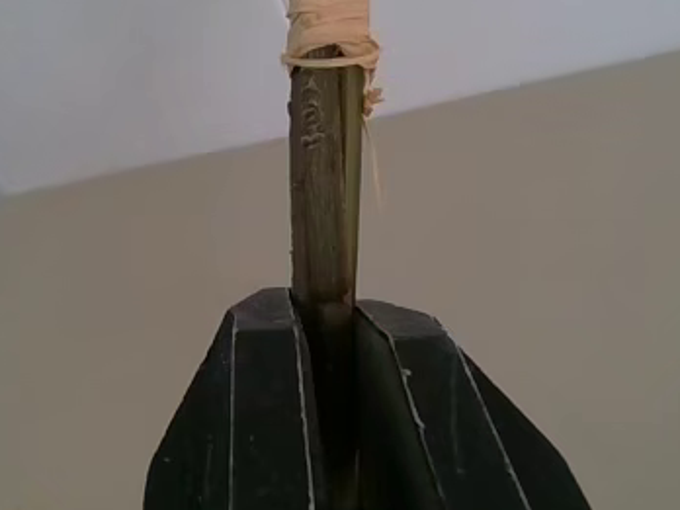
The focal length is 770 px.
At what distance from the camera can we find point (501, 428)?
7.0 centimetres

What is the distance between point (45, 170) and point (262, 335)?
0.79 meters

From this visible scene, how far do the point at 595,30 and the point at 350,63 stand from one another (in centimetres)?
46.1

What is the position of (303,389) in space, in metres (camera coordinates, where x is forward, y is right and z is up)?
(0.071, -0.003, -0.012)

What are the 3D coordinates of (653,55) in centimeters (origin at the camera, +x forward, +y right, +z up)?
(50.6, 19.6, 12.5)

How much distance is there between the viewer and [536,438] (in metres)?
0.07

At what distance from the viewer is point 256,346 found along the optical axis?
3.01 inches

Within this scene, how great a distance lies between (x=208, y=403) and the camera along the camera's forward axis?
0.07 meters

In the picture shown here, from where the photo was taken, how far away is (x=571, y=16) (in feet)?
1.67

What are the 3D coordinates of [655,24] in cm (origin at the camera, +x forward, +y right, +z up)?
(49.5, 19.3, 14.2)

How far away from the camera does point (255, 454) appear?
6.4 cm

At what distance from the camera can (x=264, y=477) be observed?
0.06 metres

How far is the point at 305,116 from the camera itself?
0.09 metres

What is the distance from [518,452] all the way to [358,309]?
0.089ft

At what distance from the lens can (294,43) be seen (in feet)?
0.31
